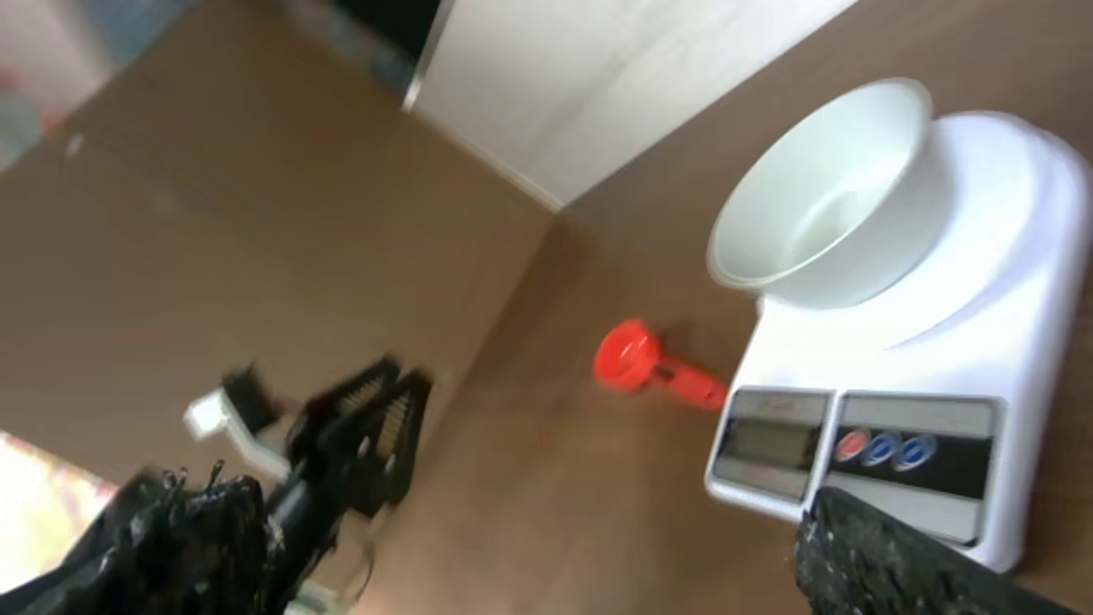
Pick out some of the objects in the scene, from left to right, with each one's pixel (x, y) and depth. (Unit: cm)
red measuring spoon: [631, 357], 46.7 cm
white bowl: [854, 195], 31.0 cm
white kitchen scale: [926, 400], 22.9 cm

